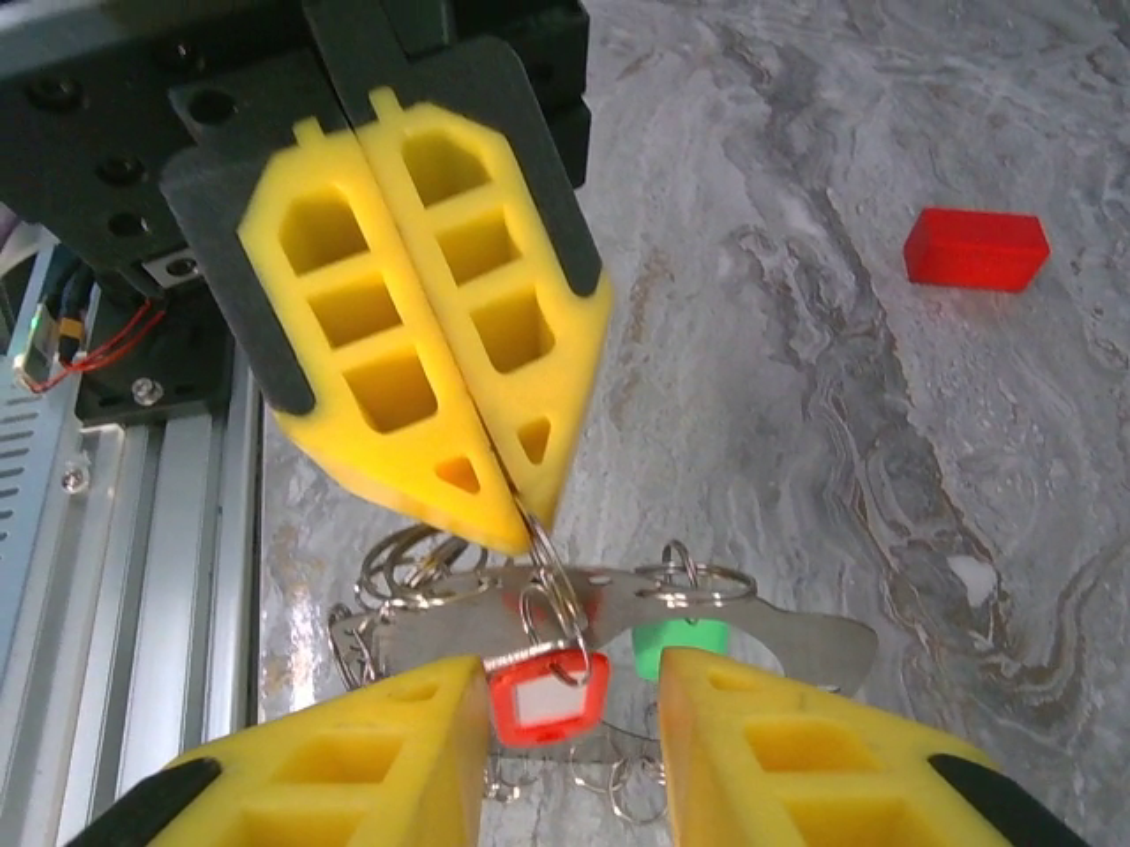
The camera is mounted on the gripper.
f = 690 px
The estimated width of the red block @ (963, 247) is 3.8cm.
